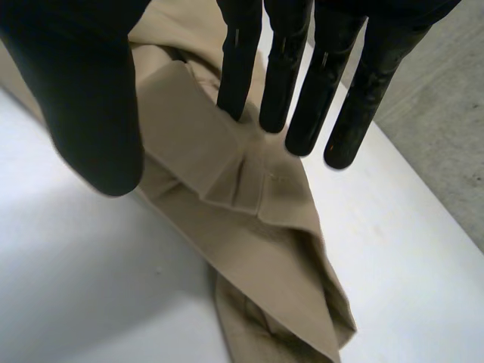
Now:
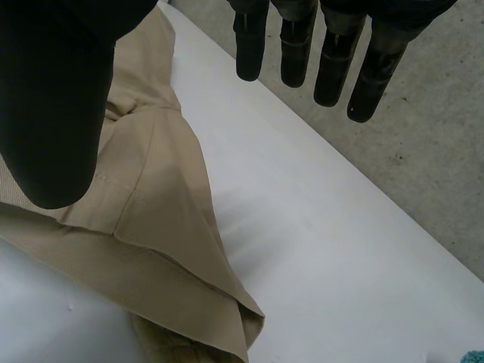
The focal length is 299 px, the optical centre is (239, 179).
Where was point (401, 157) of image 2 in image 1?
[479, 178]
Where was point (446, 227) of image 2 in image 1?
out of view
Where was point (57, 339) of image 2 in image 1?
[145, 299]
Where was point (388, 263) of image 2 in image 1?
[454, 290]
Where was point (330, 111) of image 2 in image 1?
[405, 116]
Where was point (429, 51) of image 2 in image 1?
out of view
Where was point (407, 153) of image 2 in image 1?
out of view
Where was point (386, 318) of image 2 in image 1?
[453, 351]
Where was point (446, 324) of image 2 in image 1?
out of view
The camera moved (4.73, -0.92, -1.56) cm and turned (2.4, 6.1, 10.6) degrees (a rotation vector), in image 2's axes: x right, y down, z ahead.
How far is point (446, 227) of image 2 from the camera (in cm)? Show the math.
Same point in image 1: out of view, so can't triangulate
Estimated depth ≈ 58.9 cm
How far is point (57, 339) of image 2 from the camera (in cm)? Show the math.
Same point in image 1: (145, 299)
Lens distortion: small
Corrected for the turn = (145, 299) rotated by (-2.4, -6.1, -10.6) degrees = (133, 338)
Shift in x = 133 − 57 = 76 px
Pixels from centre = 133 − 239 = -106 px
Depth = (focal length × move right − pixels from centre × move ahead) / shift = (299 × 4.73 − (-106) × (-1.56)) / 76 = (1414.27 − 165.36) / 76 = 1248.91 / 76 = 16.4 cm
